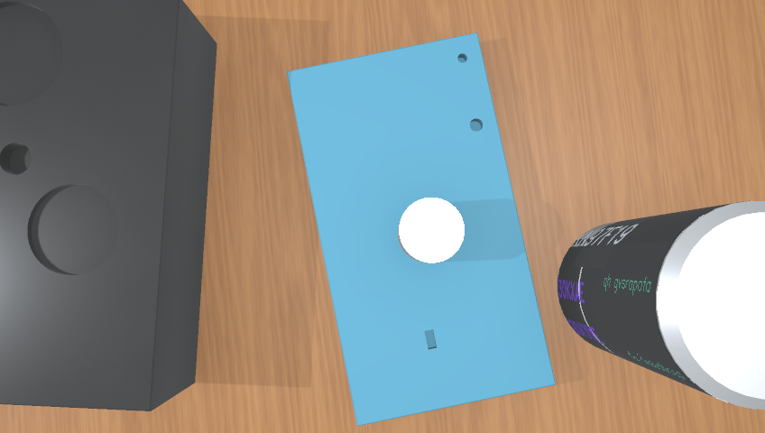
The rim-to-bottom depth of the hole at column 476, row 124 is 0.6 centimeters.
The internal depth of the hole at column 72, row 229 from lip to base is 0.3 centimeters.
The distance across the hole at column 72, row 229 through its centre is 3.9 centimeters.
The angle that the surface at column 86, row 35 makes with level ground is 0 degrees.
